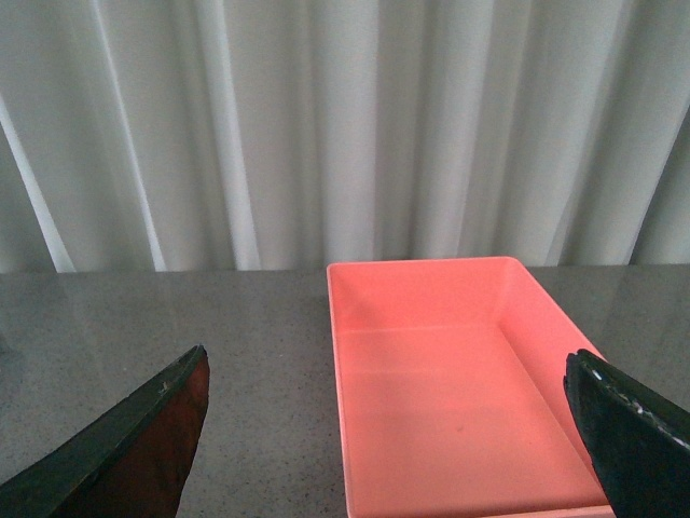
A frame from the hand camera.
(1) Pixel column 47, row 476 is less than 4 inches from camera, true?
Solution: yep
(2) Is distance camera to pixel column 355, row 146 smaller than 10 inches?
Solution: nope
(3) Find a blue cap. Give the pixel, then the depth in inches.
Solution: not in this picture
